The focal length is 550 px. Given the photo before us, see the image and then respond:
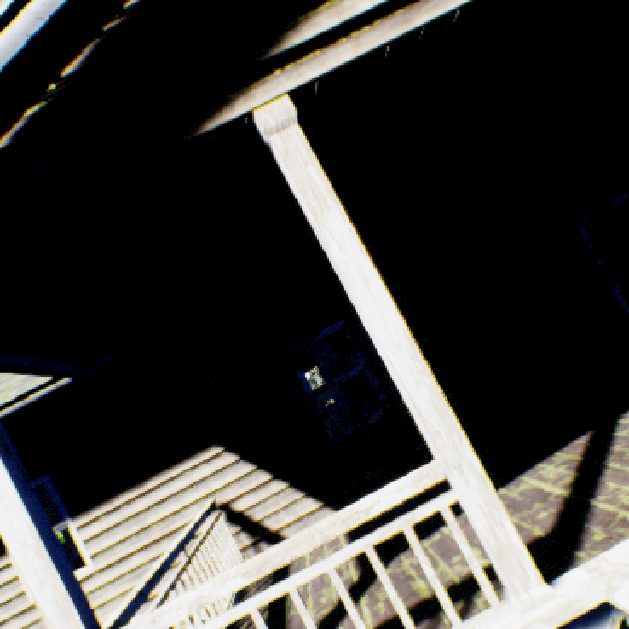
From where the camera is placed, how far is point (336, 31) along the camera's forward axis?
361 cm

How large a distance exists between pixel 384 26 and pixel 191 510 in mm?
6732

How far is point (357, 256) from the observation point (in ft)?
11.1

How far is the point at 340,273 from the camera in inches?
136

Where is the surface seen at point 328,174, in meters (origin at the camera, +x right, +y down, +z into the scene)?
(0.12, -1.24, 5.14)

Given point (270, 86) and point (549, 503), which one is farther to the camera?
point (549, 503)

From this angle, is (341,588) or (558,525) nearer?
(341,588)

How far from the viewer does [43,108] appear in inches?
136

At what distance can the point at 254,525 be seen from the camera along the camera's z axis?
309 inches

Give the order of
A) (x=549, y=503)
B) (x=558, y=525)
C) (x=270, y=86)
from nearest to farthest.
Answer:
(x=270, y=86)
(x=558, y=525)
(x=549, y=503)

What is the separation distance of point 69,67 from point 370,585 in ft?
15.2

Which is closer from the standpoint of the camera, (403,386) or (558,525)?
(403,386)

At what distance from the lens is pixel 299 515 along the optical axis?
7.89 meters

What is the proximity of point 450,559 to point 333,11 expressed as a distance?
4.19 m

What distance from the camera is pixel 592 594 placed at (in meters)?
3.00

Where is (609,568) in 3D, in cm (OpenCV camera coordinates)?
(173, 150, 310)

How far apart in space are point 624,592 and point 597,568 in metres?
0.20

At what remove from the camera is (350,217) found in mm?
6911

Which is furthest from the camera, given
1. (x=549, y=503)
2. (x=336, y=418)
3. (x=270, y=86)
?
(x=336, y=418)

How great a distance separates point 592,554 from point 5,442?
3829 millimetres

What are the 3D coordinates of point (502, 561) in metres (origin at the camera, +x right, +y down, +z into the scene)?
(1.11, 1.48, 3.12)

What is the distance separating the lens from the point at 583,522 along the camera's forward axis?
3981mm

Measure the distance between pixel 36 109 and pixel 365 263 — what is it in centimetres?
223
